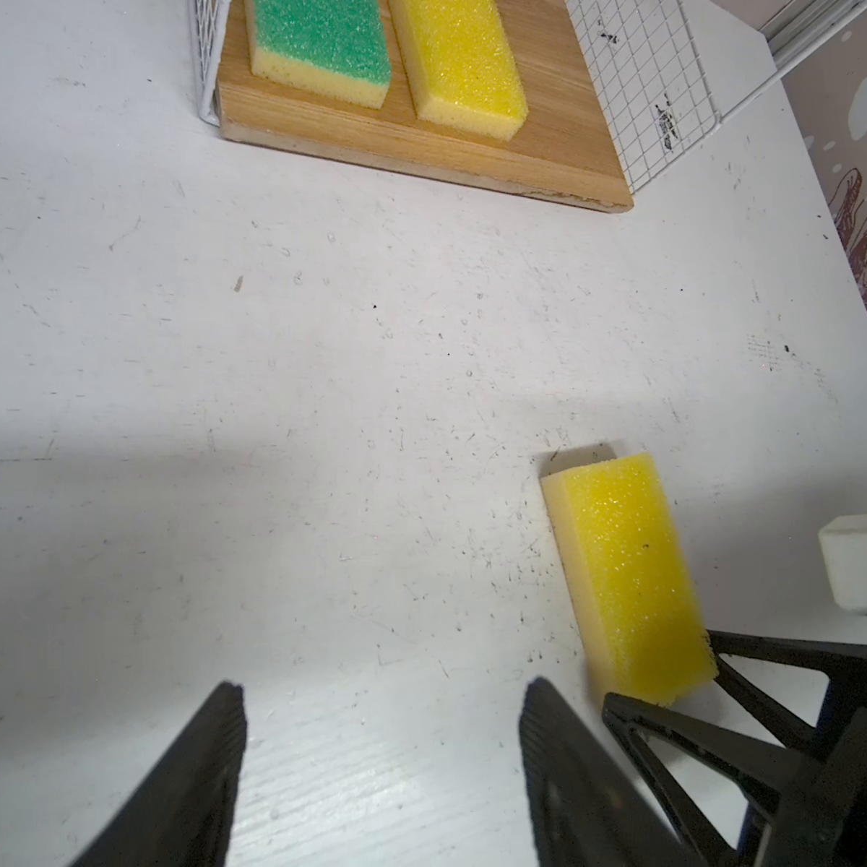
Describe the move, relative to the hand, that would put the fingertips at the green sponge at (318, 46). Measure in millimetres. left by 26, up by 134, forward by 223
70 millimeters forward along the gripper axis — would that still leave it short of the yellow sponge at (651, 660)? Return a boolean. true
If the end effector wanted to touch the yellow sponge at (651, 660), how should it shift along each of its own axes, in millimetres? right by 137, down by 120, forward by 104
